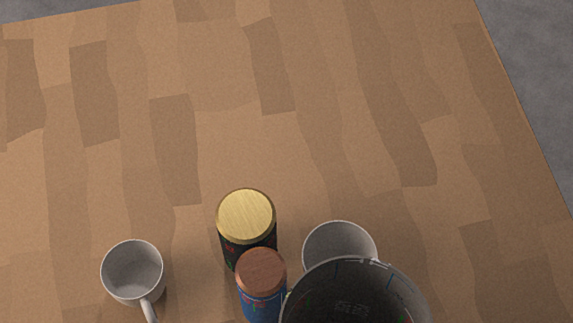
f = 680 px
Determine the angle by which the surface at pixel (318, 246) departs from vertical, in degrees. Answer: Roughly 8 deg.
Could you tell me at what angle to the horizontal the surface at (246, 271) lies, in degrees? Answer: Roughly 0 deg.
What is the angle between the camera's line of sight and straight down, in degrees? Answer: Roughly 27 deg.
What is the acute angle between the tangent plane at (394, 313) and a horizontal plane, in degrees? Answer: Roughly 90 deg.
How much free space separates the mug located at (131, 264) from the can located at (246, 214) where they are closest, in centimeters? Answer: Roughly 6.8 cm.
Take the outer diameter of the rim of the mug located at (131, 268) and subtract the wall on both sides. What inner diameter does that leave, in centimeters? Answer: Roughly 6.8 cm.
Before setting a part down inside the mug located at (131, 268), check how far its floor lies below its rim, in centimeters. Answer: Roughly 5.2 cm.
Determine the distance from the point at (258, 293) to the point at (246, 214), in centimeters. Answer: Roughly 9.1 cm.
